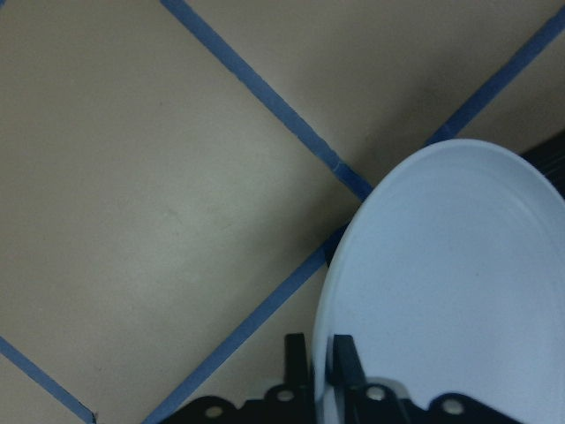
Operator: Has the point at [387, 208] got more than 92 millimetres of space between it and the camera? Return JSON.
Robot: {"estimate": true}
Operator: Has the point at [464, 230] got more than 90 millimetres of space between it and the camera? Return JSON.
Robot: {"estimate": true}
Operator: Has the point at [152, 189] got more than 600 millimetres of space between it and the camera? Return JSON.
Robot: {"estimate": false}
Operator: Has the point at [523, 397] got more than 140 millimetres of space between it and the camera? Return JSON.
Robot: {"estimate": true}
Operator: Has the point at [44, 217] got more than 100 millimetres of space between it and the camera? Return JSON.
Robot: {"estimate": true}
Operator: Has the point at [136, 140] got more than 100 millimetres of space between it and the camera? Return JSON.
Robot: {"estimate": true}
